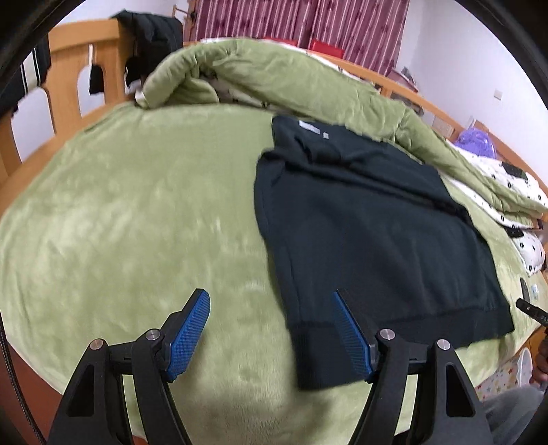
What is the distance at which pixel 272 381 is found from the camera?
0.14 meters

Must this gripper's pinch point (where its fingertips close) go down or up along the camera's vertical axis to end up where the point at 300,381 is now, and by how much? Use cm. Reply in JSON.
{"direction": "down", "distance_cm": 7.7}

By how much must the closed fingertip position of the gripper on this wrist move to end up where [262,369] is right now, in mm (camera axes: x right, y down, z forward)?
(-6, 67, 12)

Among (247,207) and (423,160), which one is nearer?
(247,207)

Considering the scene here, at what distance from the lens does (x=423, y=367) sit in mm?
57

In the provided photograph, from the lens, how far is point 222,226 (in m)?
0.23

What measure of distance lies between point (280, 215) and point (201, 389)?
199 millimetres

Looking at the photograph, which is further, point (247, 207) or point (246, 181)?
point (246, 181)

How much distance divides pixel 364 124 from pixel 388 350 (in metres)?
0.74

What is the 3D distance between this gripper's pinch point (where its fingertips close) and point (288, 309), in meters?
0.05

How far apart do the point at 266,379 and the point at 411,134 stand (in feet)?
2.78

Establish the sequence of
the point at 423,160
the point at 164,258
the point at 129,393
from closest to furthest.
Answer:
the point at 129,393, the point at 164,258, the point at 423,160

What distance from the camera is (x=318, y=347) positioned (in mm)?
154

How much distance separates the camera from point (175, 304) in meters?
0.16

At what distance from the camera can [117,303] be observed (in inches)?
5.80

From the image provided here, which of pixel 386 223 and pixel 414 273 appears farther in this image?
pixel 386 223

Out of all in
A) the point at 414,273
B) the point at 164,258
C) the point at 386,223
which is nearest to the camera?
the point at 164,258

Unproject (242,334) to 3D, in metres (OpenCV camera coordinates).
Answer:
(-0.023, 0.078, 0.159)

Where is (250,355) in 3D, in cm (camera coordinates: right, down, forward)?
(-1.6, 9.3, 14.8)

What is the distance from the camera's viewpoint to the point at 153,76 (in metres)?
0.42

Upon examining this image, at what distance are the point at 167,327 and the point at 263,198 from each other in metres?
0.21

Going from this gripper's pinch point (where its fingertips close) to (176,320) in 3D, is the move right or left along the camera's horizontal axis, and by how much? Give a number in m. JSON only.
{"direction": "left", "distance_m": 0.042}

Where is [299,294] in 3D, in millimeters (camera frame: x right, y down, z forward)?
(26, 51, 187)

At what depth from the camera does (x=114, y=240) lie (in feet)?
0.63

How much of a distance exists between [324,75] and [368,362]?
84.7 cm

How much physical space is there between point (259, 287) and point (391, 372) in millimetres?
149

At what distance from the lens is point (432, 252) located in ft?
0.84
